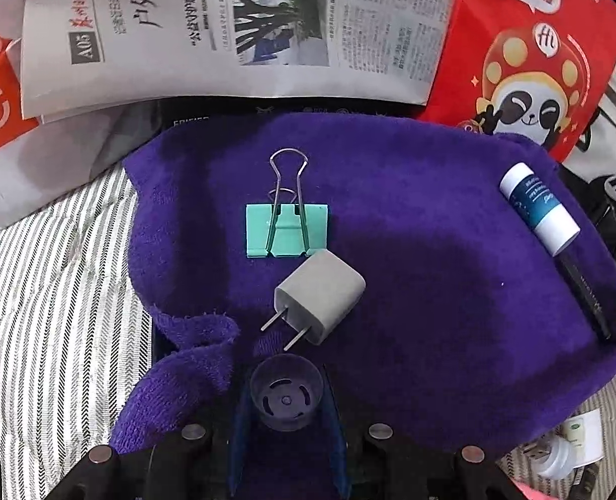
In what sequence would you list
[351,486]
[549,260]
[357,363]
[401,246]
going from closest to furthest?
[351,486], [357,363], [401,246], [549,260]

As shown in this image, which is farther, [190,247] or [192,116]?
[192,116]

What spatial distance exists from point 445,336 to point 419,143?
0.146 metres

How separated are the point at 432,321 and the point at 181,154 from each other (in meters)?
0.164

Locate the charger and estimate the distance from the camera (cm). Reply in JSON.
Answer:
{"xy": [320, 297], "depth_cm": 11.9}

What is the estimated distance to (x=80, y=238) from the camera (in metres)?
0.162

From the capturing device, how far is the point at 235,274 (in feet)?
0.485

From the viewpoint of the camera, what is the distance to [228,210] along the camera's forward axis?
170 millimetres

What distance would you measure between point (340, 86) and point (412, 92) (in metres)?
0.068

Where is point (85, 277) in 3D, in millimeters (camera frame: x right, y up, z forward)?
(-128, -12, 145)

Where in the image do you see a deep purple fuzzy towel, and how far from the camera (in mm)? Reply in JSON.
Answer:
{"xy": [416, 258], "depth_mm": 171}

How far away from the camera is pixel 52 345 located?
0.383 ft

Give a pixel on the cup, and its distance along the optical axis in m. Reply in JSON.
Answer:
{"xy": [287, 398], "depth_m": 0.110}

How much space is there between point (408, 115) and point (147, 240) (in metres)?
0.216

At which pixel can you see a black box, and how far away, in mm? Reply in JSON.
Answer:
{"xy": [207, 111], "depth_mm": 186}

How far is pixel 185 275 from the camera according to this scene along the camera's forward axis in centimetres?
11.4

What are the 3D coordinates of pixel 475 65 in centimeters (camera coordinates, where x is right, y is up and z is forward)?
(13.7, 15.6, 19.2)

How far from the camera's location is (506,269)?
178 millimetres

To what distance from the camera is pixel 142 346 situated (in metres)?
0.127

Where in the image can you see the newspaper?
(239, 21)

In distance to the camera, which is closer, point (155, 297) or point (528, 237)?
point (155, 297)

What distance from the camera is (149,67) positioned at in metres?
0.106
